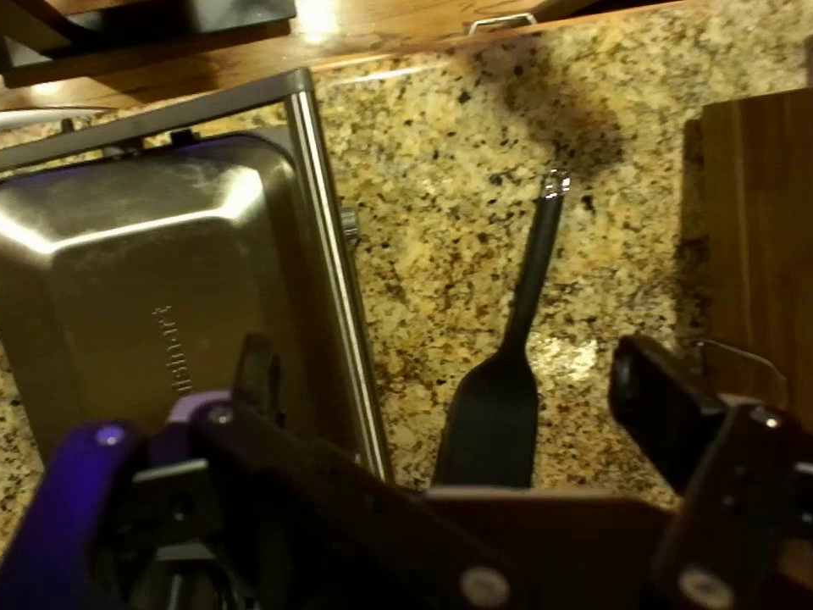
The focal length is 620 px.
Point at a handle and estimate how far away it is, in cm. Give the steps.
Pixel: (555, 180)
Edge pixels: (513, 351), (559, 170)
Size in the image = √((559 − 513)² + (351 − 170)²) = 187 px
Actual size ≈ 17.7 cm
Depth = focal length × actual size ÷ size in the image = 620 × 17.7 ÷ 187 = 58.7 cm
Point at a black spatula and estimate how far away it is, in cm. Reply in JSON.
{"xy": [491, 429], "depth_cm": 60.9}
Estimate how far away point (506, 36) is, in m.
0.56
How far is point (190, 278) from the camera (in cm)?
41.3
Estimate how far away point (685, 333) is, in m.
0.64
